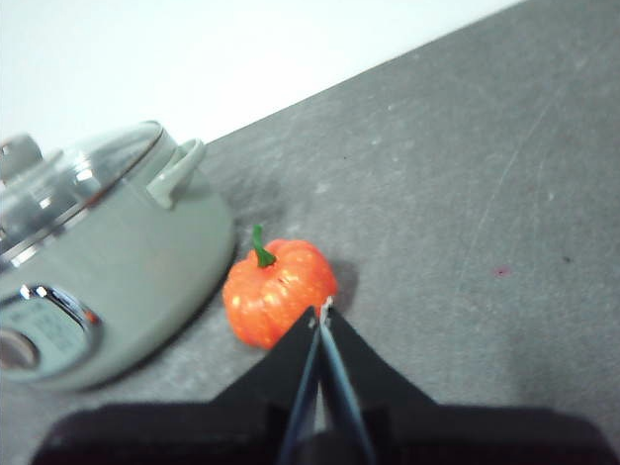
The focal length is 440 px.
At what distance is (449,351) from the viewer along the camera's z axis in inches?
9.93

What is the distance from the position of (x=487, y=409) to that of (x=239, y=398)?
0.139ft

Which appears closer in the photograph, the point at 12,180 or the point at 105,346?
the point at 105,346

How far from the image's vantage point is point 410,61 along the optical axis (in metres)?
0.656

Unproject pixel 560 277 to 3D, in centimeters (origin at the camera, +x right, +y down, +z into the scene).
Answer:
(14.3, 2.6, 25.3)

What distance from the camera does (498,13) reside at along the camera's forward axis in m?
0.632

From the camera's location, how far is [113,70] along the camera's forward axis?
0.801 metres

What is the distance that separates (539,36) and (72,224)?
52.2cm

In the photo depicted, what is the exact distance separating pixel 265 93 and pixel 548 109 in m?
0.516

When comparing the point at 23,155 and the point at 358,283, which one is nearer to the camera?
the point at 358,283

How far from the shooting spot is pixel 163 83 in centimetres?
80.7

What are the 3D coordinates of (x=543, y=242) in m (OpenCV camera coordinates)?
(0.146, 0.007, 0.277)

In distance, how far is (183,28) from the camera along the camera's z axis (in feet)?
2.424

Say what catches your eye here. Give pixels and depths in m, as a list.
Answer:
- pot [104, 263]: 0.334 m
- pumpkin [276, 290]: 0.294 m

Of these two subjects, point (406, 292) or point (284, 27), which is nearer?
point (406, 292)

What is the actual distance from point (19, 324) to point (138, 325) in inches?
3.14

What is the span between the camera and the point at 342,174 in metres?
0.488

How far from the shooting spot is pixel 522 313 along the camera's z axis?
0.813 ft
